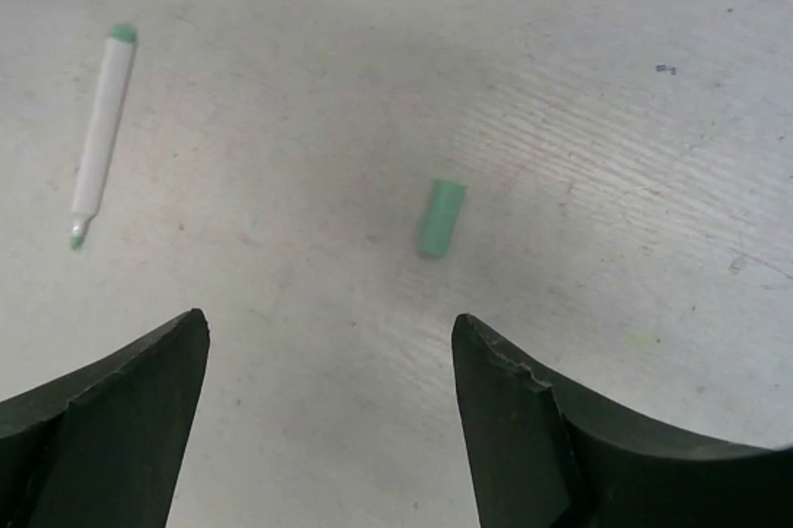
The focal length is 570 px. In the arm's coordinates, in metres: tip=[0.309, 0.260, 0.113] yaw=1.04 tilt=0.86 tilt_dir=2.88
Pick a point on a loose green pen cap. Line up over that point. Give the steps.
Loose green pen cap: at (440, 217)
Where the gripper would land: (407, 287)
Offset right in the picture ≈ 0.014 m
Offset up in the picture ≈ 0.030 m
Picture right, in the arm's axes = (cos(yaw), sin(yaw)) = (cos(1.04), sin(1.04)) = (0.506, 0.862)
Picture up, in the arm's axes = (-sin(yaw), cos(yaw)) = (-0.862, 0.506)
Move = offset right * picture right + offset up * picture up = 0.014 * (0.506, 0.862) + 0.030 * (-0.862, 0.506) = (-0.019, 0.027) m
Goal = tip + move = (0.309, 0.260) + (-0.019, 0.027) = (0.290, 0.287) m
Length of the move = sqrt((-0.019)^2 + 0.027^2) = 0.033 m
Already lined up (within 0.02 m)? 0.033 >= 0.02, so no
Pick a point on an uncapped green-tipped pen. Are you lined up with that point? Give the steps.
Uncapped green-tipped pen: at (102, 138)
Where the gripper would land: (407, 287)
Offset right in the picture ≈ -0.154 m
Offset up in the picture ≈ 0.069 m
Picture right, in the arm's axes = (cos(yaw), sin(yaw)) = (cos(1.04), sin(1.04)) = (0.506, 0.862)
Picture up, in the arm's axes = (-sin(yaw), cos(yaw)) = (-0.862, 0.506)
Move = offset right * picture right + offset up * picture up = -0.154 * (0.506, 0.862) + 0.069 * (-0.862, 0.506) = (-0.137, -0.098) m
Goal = tip + move = (0.309, 0.260) + (-0.137, -0.098) = (0.172, 0.162) m
Length of the move = sqrt((-0.137)^2 + (-0.098)^2) = 0.168 m
Lined up (within 0.02 m)? 0.168 >= 0.02, so no
